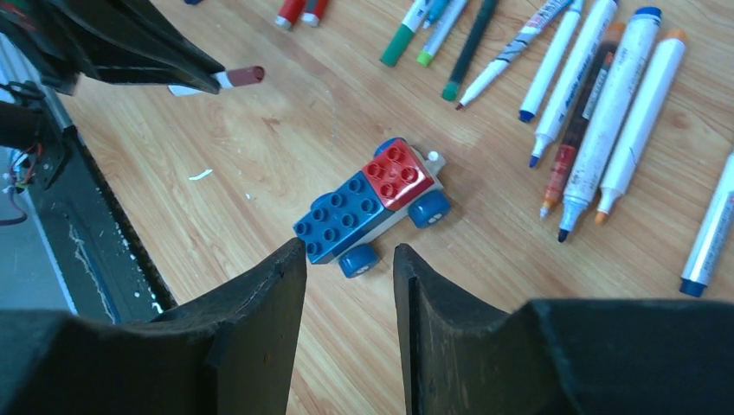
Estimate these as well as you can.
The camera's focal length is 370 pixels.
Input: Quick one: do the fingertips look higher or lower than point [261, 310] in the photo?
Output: higher
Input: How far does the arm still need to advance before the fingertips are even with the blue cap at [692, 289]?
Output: 5 mm
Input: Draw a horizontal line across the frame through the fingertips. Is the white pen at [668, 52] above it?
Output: yes
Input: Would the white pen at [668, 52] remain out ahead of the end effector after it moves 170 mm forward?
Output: no
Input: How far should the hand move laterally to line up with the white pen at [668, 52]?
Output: 170 mm to the right
